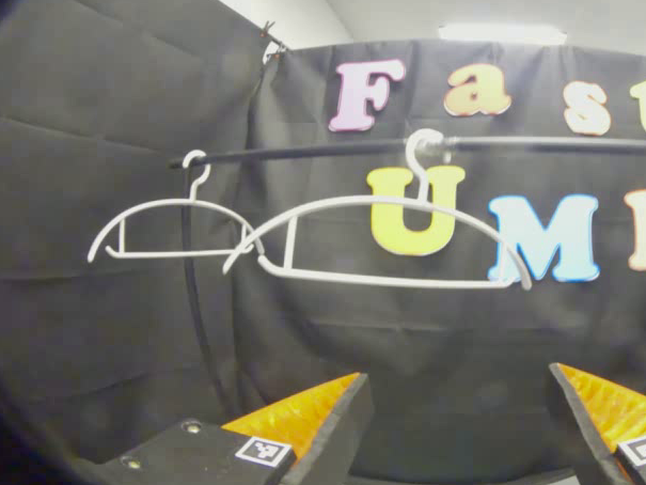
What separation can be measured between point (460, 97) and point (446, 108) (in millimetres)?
70

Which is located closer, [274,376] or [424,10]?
[274,376]

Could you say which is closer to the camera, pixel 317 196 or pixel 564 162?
pixel 564 162

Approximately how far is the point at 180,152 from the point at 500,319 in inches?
49.47

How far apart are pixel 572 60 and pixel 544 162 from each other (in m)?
0.454

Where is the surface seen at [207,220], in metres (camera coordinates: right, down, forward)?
(-0.448, -0.078, 1.251)

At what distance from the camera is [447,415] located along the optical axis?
0.987m

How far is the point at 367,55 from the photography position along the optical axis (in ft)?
4.359

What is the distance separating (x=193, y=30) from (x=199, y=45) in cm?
8.7

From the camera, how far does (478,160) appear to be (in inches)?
38.43

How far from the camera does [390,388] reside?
107.8cm

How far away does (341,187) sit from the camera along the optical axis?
120.0 centimetres

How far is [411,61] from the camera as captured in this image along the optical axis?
3.925ft

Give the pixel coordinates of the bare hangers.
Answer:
[380, 244]

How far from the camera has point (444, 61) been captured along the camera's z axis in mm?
1104

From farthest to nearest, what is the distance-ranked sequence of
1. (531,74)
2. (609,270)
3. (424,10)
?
(424,10), (531,74), (609,270)

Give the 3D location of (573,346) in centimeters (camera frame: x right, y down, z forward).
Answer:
(66.2, 36.9, 73.0)

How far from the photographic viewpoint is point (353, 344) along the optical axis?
3.644 feet
